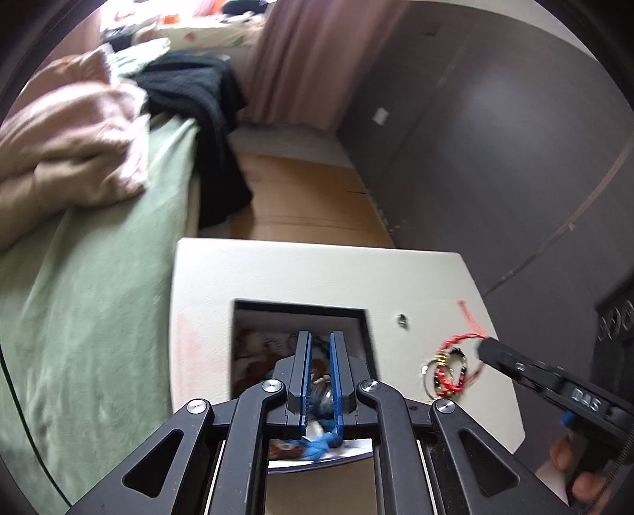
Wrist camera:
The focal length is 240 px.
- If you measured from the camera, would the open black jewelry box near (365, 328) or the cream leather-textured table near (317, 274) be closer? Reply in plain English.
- Should be the open black jewelry box.
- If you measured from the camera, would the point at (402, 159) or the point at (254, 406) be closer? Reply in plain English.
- Should be the point at (254, 406).
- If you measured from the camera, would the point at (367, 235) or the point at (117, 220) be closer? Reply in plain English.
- Should be the point at (117, 220).
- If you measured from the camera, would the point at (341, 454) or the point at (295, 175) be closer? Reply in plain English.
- Should be the point at (341, 454).
